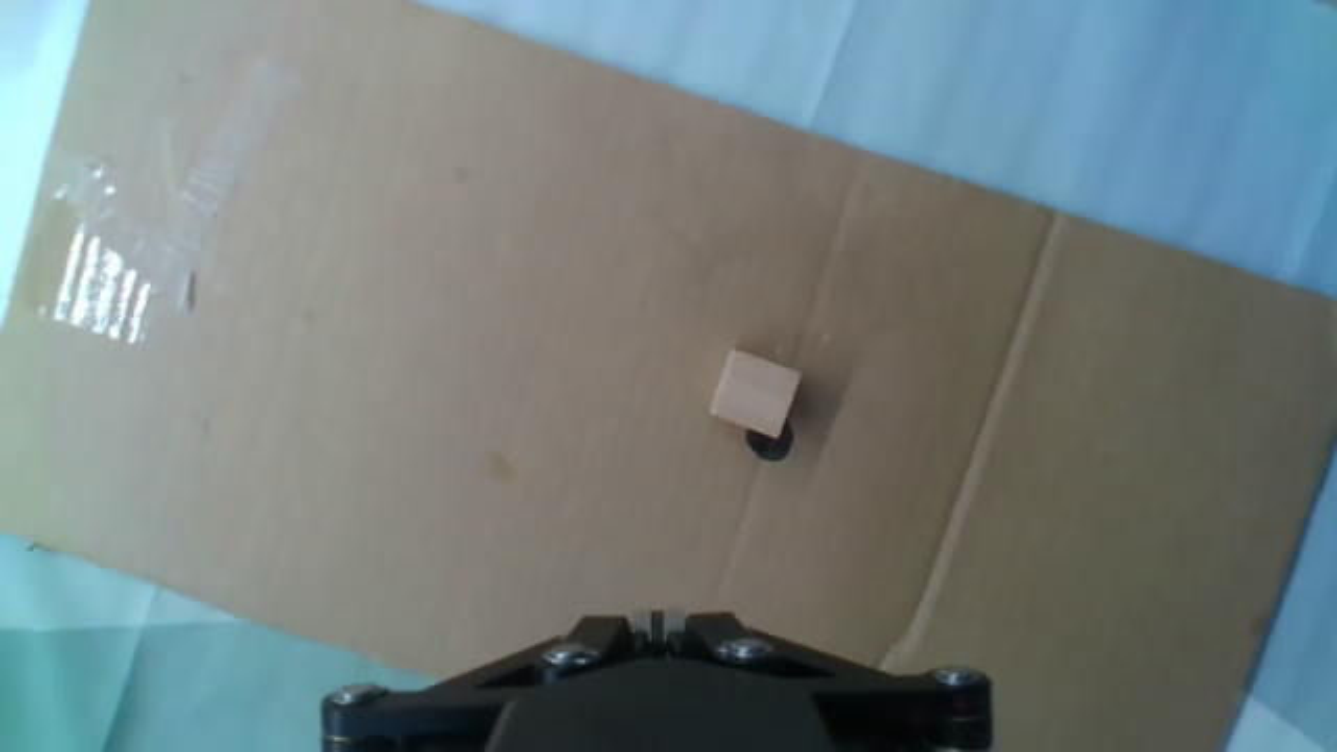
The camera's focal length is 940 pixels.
In the picture, would the small tan wood block near (759, 385) be moved right or left to get to the cardboard near (397, 450)?
(A) left (B) right
=> A
if the fingers only open to 2 inches, is the small tan wood block near (759, 385) narrow enough for them?
(A) Yes (B) No
=> A
